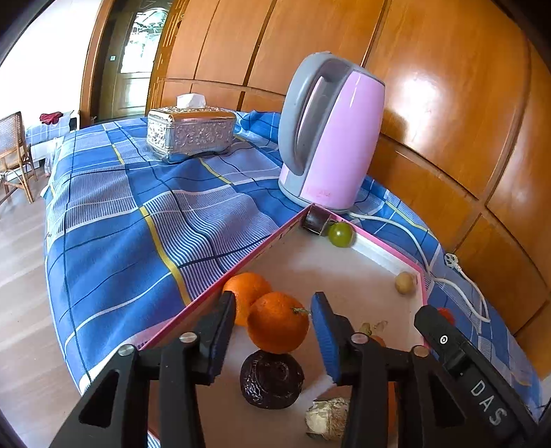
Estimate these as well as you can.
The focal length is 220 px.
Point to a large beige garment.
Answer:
Large beige garment not found
Find the distance between the pink kettle and the camera. (in cm) Number only.
Answer:
27.8
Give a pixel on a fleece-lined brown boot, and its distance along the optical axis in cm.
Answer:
No fleece-lined brown boot in this image
Does this frame include the silver tissue box? True or false?
Answer:
True
Does the camera see the spot at [229, 191] from a shorter distance than the spot at [305, 267]? True or false?
Answer:
False
What is the true 3D distance from the dark wrinkled fruit at pixel [270, 379] to the spot at [433, 309] in cm? Number only.
Answer:
11.2
